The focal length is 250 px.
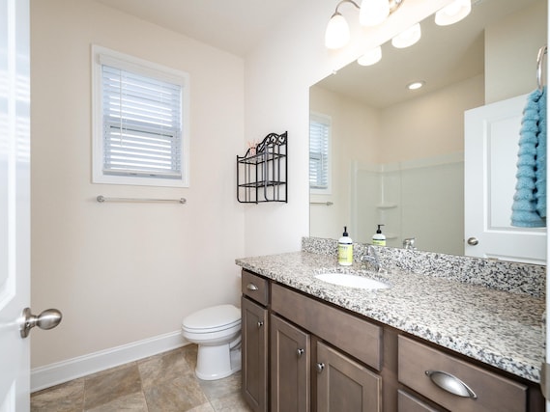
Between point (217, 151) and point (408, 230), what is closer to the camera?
point (408, 230)

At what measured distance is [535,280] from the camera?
882mm

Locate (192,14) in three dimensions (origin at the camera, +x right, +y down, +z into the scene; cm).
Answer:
(-65, -150, 194)

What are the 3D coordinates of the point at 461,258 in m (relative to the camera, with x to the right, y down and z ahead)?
(0.77, 0.22, 1.06)

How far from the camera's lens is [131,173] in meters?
1.93

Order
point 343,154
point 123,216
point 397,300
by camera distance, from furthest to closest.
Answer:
point 123,216
point 343,154
point 397,300

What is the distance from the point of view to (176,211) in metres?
2.12

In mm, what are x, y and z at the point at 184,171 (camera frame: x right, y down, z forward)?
(-800, -303, 2150)

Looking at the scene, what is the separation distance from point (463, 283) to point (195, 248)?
190 centimetres

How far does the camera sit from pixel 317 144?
174 centimetres

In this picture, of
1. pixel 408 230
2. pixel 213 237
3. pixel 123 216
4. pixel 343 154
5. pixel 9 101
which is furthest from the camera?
pixel 213 237

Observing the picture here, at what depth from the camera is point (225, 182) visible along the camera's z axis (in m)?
2.40

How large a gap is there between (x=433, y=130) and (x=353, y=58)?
2.19ft

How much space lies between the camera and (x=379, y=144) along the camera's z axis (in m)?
1.41

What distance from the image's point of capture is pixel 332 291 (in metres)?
0.93

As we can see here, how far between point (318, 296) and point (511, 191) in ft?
2.64

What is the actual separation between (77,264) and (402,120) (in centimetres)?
228

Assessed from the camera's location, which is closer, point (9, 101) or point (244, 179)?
point (9, 101)

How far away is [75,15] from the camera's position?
1715mm

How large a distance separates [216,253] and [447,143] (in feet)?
6.35

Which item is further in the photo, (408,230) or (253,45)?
(253,45)

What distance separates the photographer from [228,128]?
7.96ft

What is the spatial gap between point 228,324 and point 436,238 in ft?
4.49
